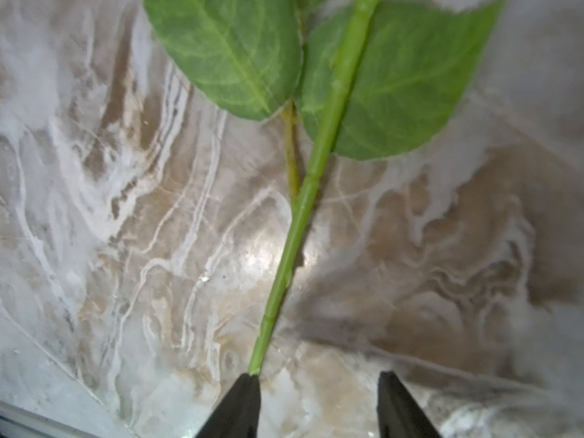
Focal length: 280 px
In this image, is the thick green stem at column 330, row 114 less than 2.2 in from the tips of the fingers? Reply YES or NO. NO.
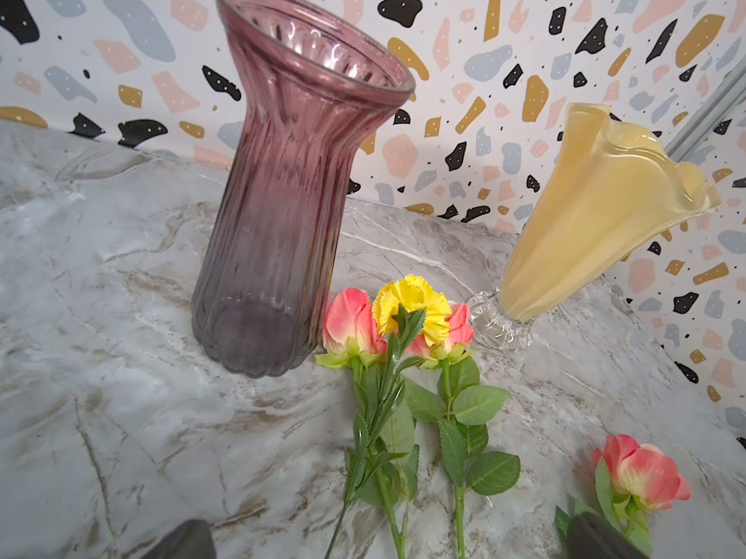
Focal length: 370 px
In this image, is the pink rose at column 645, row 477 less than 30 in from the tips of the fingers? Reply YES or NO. YES.
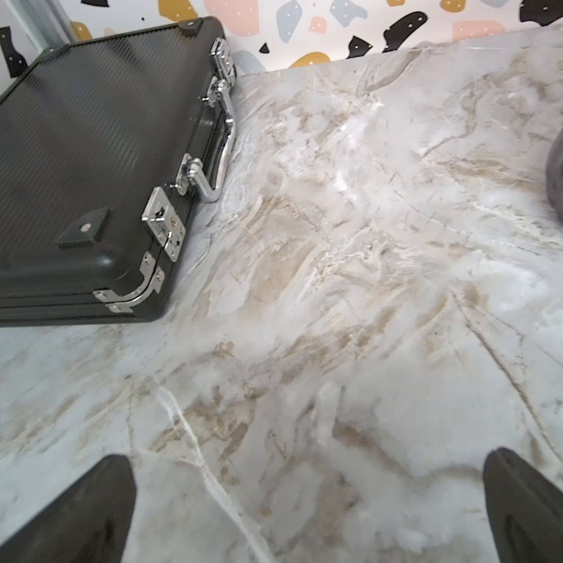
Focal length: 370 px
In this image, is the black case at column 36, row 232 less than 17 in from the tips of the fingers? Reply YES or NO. YES.
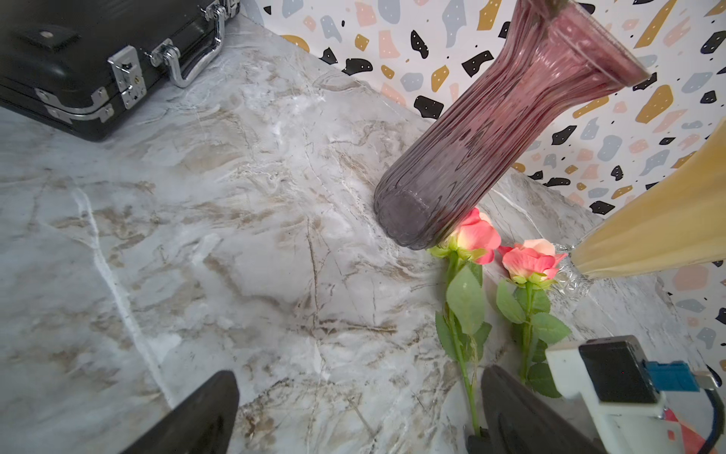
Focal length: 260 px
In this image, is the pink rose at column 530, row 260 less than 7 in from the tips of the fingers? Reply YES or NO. NO.
